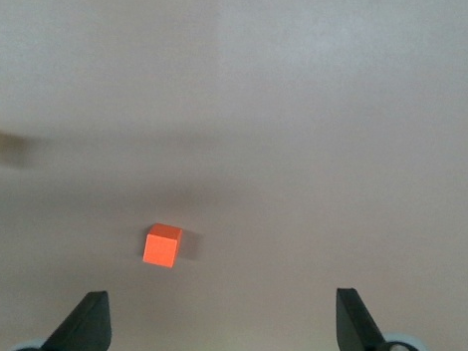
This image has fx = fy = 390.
Question: Confirm or deny: the orange cube seen at (160, 250) is wider than 23 millimetres.
Answer: yes

